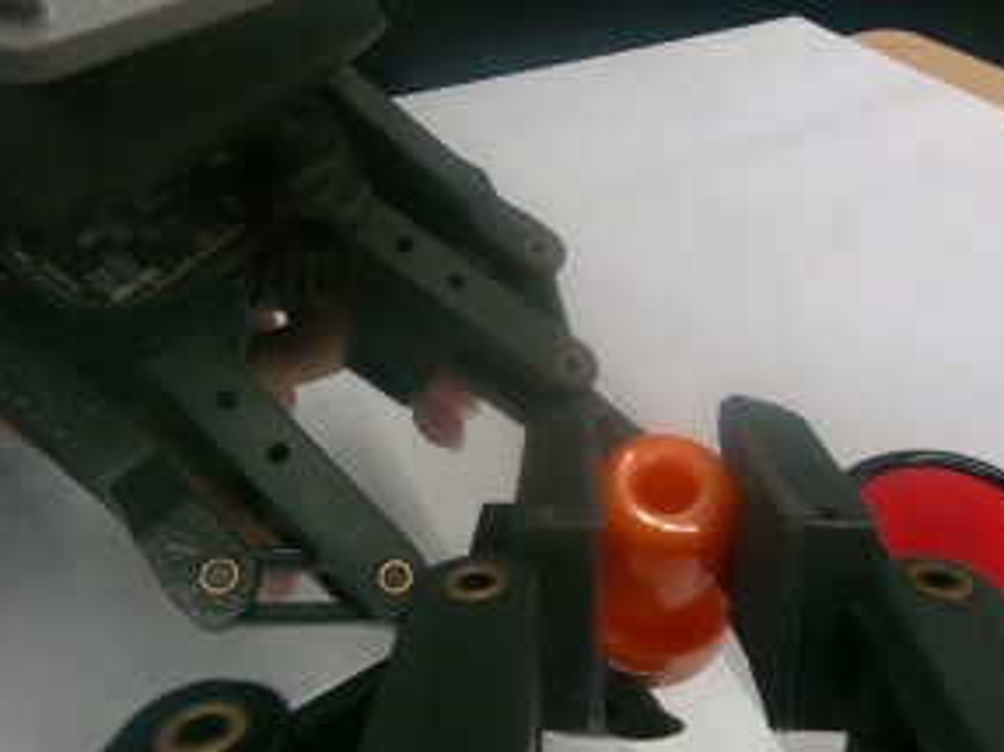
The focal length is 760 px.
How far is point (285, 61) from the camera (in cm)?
8.2
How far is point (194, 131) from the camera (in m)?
0.08
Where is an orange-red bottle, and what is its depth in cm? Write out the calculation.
Position in the image: (669, 484)
Endpoints: (664, 684), (673, 436)
Size in the image = √((673 − 664)² + (684 − 436)²) = 248 px
True size ≈ 3.2 cm
Depth = focal length × true size ÷ size in the image = 760 × 3.2 ÷ 248 = 9.8 cm
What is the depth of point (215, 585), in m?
0.10
